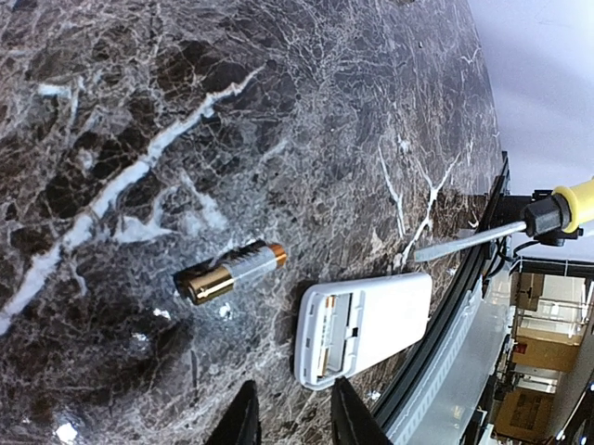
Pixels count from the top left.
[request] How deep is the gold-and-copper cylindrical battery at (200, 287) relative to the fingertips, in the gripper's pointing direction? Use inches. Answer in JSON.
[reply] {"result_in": 1}
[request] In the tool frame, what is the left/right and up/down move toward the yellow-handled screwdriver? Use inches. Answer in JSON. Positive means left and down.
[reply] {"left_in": -4, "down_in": -2}
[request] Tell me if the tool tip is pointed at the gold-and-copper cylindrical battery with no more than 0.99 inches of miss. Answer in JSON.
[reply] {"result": false}
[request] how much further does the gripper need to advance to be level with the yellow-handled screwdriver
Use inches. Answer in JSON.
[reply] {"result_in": 1}
